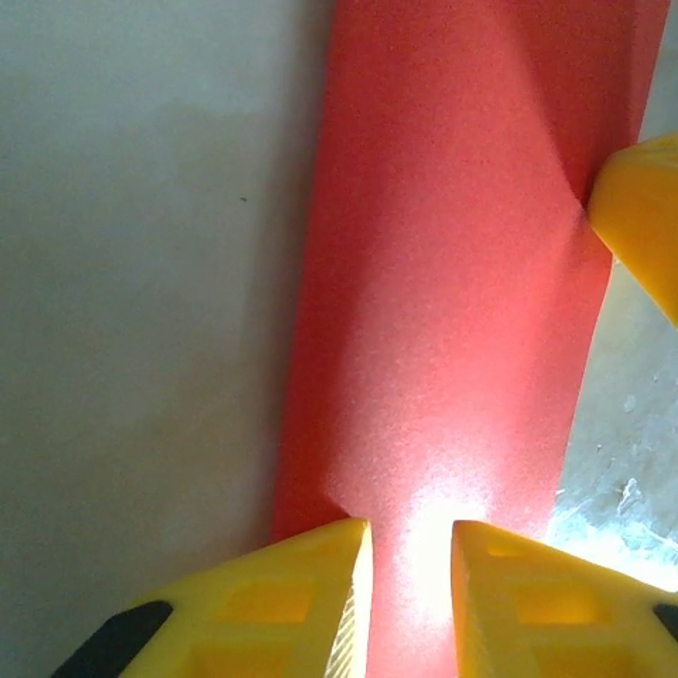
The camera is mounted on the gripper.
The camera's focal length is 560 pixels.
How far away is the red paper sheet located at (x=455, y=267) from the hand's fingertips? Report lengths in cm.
5.0

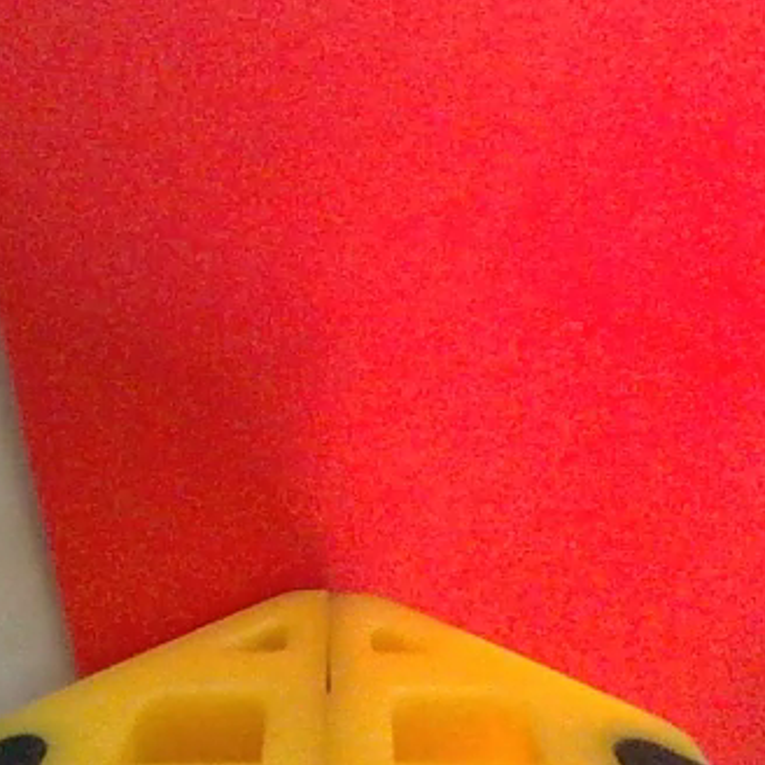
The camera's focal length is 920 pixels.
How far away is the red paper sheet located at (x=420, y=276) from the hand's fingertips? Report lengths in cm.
3.8

